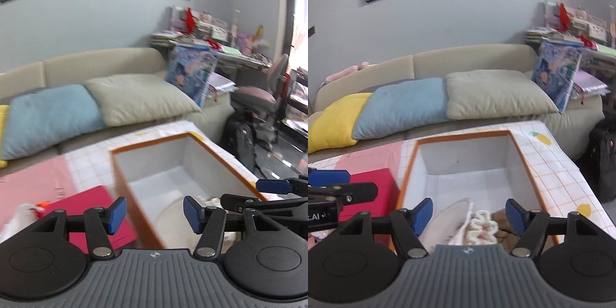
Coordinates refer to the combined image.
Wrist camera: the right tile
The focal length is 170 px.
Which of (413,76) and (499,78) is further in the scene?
(413,76)

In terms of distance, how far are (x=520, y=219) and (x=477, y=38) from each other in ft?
4.989

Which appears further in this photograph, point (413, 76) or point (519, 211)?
point (413, 76)

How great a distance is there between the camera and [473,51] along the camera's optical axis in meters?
1.168

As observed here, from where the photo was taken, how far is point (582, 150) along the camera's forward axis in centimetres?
77.5

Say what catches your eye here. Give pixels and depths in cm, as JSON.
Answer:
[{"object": "sofa", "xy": [472, 54], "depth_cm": 117.1}, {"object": "table", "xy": [567, 170], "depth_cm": 42.2}]

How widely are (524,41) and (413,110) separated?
1.277 m

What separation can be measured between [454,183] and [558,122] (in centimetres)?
57.9

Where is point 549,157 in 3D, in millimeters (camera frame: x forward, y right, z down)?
(472, 254, 8)

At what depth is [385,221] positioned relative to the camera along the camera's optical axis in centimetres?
8.2

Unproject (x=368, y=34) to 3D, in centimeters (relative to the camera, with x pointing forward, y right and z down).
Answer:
(108.2, -79.2, -100.1)

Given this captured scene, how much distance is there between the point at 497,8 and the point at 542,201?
1.564 meters

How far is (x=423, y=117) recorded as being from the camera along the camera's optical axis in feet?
2.148

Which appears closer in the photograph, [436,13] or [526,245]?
[526,245]

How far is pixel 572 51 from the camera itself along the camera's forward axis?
58.7 centimetres

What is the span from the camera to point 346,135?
633mm

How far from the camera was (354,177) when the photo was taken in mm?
309

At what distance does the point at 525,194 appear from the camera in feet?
0.973
